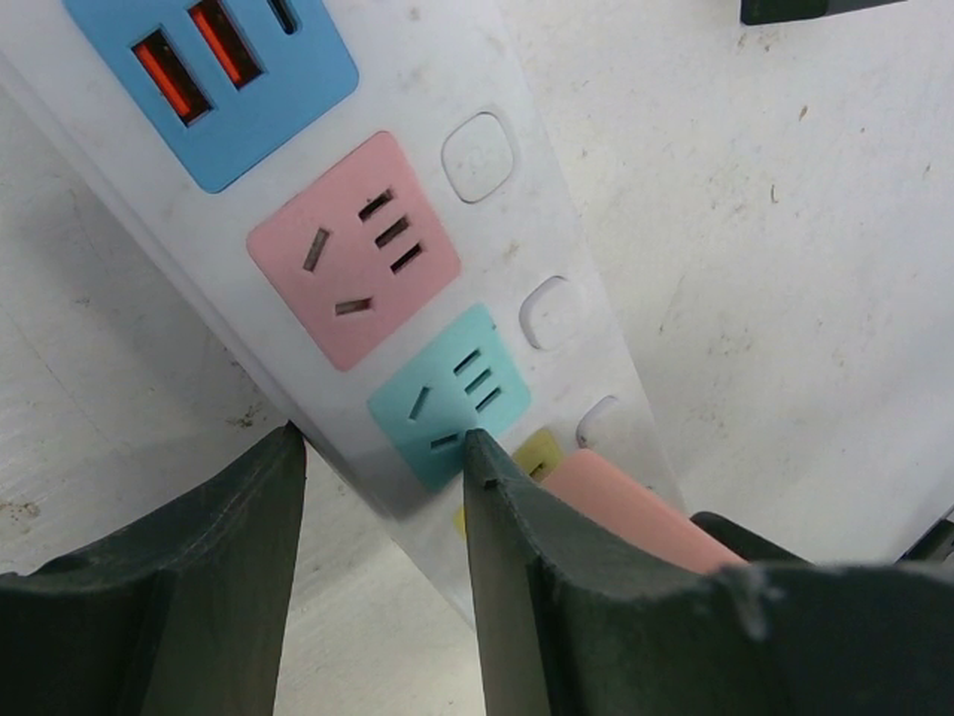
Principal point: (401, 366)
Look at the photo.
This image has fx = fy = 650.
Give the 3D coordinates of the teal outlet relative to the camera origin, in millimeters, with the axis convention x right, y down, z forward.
(11, 6, 142)
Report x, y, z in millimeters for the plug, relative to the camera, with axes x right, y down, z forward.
(47, 29, 137)
